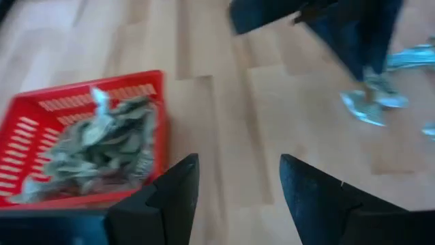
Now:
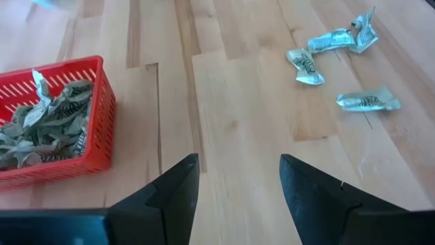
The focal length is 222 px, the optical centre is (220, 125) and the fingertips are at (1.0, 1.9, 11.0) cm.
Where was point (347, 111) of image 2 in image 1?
[432, 141]
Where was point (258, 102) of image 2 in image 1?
[326, 126]
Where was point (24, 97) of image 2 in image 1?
[77, 110]
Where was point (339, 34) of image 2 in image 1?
[419, 51]
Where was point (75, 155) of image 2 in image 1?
[133, 178]
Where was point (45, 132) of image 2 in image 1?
[100, 150]
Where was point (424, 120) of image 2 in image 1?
out of view
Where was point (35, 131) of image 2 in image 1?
[91, 148]
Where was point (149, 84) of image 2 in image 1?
[202, 98]
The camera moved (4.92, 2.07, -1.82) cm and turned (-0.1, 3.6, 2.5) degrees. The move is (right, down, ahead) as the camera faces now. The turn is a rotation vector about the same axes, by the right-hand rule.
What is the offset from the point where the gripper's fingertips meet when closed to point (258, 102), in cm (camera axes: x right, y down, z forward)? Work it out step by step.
In image 1: (326, 126)
Lens distortion: small
Without the rotation = (326, 126) rotated by (0.1, -3.6, -2.5) degrees = (309, 121)
Disparity in x = 309 - 258 = 51 px
Pixels from centre = 309 - 220 = 89 px
Depth = (focal length × move right - pixels from centre × move ahead) / disparity = (222 × 4.92 - 89 × (-1.82)) / 51 = (1092.24 - (-161.98)) / 51 = 1254.22 / 51 = 24.6 cm
Right of the camera = (x - centre x) × depth / focal length = (258 - 220) × 24.6 / 222 = 4.2 cm
Down from the camera = (y - centre y) × depth / focal length = (102 - 125) × 24.6 / 222 = -2.5 cm
From the fingertips = (right, down, depth) - fingertips = (4.2, -2.5, 24.6) - (1.0, 1.9, 11.0) = (3.2, -4.4, 13.6) cm
Would the fingertips close on that exact spot? no
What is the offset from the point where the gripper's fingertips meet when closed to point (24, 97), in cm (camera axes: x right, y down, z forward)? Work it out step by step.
In image 1: (77, 110)
Lens distortion: small
Without the rotation = (77, 110) rotated by (0.1, -3.6, -2.5) degrees = (56, 116)
Disparity in x = 56 - 24 = 32 px
Pixels from centre = 56 - 220 = -164 px
Depth = (focal length × move right - pixels from centre × move ahead) / disparity = (222 × 4.92 - (-164) × (-1.82)) / 32 = (1092.24 - 298.48) / 32 = 793.76 / 32 = 24.8 cm
Right of the camera ≈ -22.2 cm
Down from the camera ≈ -3.1 cm
From the fingertips = (right, down, depth) - fingertips = (-22.2, -3.1, 24.8) - (1.0, 1.9, 11.0) = (-23.2, -5.0, 13.8) cm
Would the fingertips close on that exact spot? no
